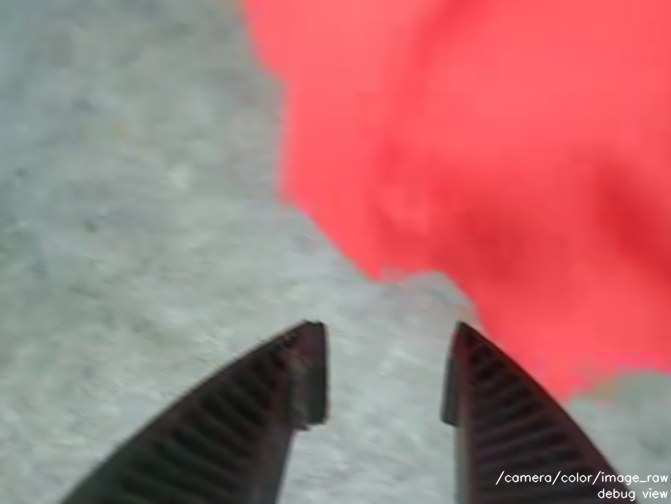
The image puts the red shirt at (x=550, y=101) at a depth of 0.17 meters.
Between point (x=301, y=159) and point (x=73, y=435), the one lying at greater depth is point (x=73, y=435).
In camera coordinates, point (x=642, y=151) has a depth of 0.18 meters.
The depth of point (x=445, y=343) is 0.21 meters.
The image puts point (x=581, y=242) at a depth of 0.19 meters.
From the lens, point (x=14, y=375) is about 0.23 meters away.
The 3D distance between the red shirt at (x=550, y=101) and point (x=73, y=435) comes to 0.19 meters.
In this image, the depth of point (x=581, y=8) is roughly 0.16 meters.
